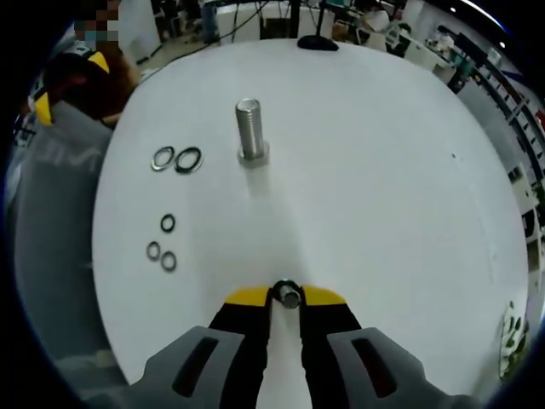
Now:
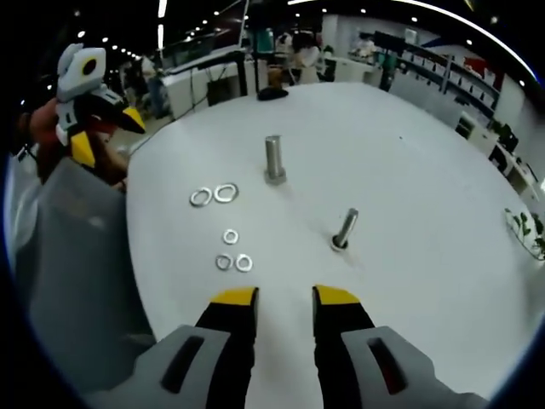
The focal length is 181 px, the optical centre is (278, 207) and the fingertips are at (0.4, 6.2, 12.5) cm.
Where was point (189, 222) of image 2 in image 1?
[141, 188]
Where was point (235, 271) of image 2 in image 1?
[160, 268]
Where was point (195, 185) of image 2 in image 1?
[166, 141]
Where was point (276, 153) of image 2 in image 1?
[253, 128]
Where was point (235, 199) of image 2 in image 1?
[195, 171]
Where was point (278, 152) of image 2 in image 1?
[258, 126]
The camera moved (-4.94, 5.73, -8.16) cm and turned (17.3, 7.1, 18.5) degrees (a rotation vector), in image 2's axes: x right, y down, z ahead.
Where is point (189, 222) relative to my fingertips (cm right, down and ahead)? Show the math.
Match in image 1: (141, 188)
Lens distortion: too large to triangulate
Depth by eye: about 21.7 cm
Right of the camera: about -11.7 cm
Down from the camera: about 2.0 cm
Offset = (right, down, depth) - fingertips = (-11.7, 2.0, 21.7) - (0.4, 6.2, 12.5) = (-12.1, -4.2, 9.2) cm
Is that point where the fingertips would close? no
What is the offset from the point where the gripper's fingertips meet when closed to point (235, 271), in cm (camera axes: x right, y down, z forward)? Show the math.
Match in image 1: (160, 268)
Lens distortion: too large to triangulate
Depth by eye: about 17.6 cm
Right of the camera: about -4.5 cm
Down from the camera: about 6.6 cm
Offset = (right, down, depth) - fingertips = (-4.5, 6.6, 17.6) - (0.4, 6.2, 12.5) = (-4.9, 0.4, 5.1) cm
Is that point where the fingertips would close? no
